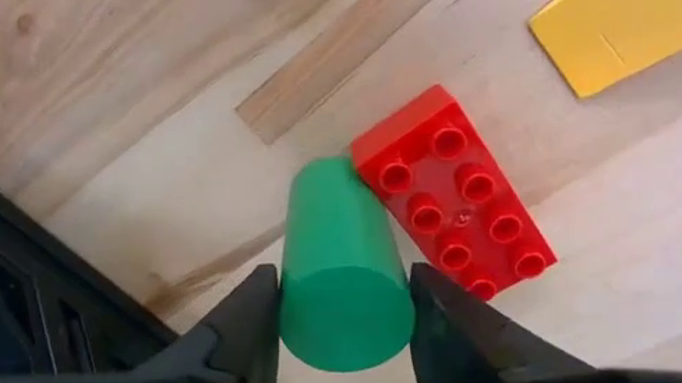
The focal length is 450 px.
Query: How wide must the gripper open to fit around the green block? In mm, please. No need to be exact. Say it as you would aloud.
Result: twenty-five millimetres
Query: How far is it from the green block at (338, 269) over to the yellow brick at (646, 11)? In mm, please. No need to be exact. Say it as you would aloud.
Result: one hundred two millimetres
